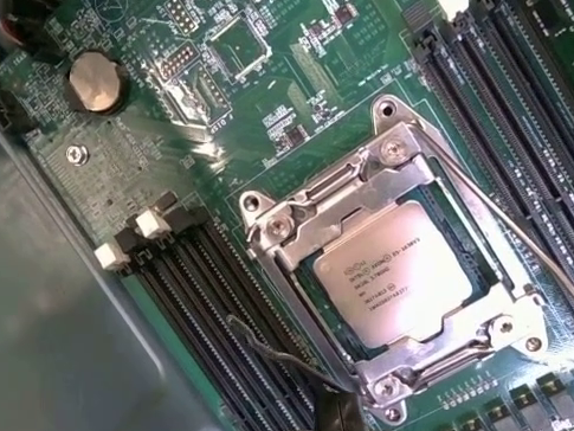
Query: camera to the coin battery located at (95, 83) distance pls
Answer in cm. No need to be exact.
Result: 16 centimeters or so.
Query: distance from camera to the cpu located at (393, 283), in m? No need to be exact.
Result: 0.16 meters.
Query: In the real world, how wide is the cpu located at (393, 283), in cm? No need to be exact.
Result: Best guess: 4 centimeters.
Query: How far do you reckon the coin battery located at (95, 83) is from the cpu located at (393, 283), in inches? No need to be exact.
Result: Around 5 inches, point to point.
